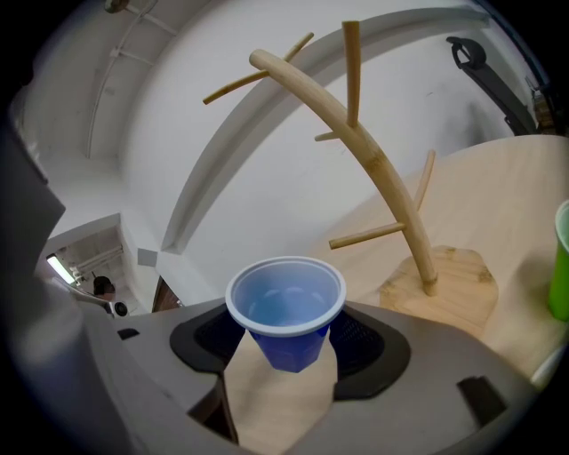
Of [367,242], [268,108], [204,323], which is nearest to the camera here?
[204,323]

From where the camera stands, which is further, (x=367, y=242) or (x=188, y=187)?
(x=188, y=187)

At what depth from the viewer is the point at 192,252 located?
1.085m

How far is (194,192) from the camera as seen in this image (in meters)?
0.824

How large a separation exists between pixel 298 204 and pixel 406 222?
2.065 feet

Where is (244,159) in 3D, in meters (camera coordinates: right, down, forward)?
(-0.236, -0.395, 0.704)

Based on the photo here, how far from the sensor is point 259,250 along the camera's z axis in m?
0.864

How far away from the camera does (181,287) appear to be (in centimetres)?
101.8

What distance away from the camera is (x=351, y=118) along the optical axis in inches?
2.84

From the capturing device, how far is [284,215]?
0.747m

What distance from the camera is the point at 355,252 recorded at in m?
0.331

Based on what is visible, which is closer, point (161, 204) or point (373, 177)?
point (373, 177)

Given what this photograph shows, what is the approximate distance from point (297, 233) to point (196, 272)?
1111 millimetres

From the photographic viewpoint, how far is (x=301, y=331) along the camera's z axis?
2.01 inches

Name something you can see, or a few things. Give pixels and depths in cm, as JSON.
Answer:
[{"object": "blue cup", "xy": [286, 310], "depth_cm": 10.0}, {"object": "mug tree", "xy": [378, 172], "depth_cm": 8.8}]

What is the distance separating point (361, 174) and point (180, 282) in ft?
5.307

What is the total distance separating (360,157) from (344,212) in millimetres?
616

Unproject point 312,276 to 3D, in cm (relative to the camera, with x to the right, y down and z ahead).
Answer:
(2.0, 3.5, 9.2)
